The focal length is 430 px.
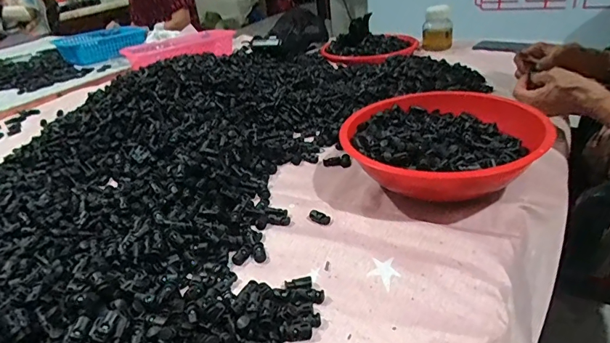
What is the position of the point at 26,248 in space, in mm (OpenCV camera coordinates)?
(-322, 89, 495)

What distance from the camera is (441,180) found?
0.448 metres

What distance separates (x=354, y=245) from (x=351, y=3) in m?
2.390

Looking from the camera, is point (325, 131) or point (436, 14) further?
point (436, 14)

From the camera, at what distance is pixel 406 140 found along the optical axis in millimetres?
510

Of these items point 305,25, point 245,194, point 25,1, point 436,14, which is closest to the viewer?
point 245,194

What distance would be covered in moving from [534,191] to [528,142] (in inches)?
2.37

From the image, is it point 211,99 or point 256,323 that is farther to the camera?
point 211,99

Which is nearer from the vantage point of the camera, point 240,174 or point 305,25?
point 240,174

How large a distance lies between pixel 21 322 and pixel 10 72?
1.159 m

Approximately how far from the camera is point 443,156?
483mm

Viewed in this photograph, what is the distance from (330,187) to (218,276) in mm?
199

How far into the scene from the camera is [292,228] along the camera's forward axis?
51.2cm

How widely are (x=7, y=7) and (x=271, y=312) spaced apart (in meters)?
2.257

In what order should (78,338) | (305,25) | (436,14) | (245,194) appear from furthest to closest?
(305,25) → (436,14) → (245,194) → (78,338)

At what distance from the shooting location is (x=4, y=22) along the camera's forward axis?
2.049 m

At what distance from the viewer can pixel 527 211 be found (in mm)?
488

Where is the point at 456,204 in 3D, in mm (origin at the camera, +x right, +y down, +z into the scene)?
(177, 39, 502)

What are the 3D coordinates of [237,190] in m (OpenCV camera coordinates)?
(-0.090, 0.026, 0.570)

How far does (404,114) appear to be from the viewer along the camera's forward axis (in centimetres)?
62.0

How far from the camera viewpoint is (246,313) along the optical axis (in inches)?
15.11

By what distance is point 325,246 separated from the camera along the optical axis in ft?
1.542

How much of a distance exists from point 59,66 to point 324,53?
2.662ft
